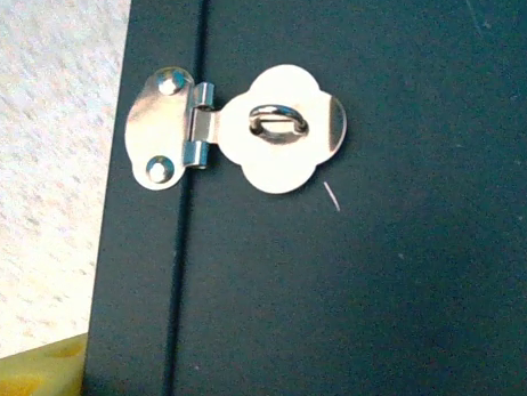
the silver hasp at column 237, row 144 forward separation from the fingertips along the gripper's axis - 6 mm.
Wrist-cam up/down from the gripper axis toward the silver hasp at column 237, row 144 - Up.
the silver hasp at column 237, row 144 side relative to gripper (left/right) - Left.
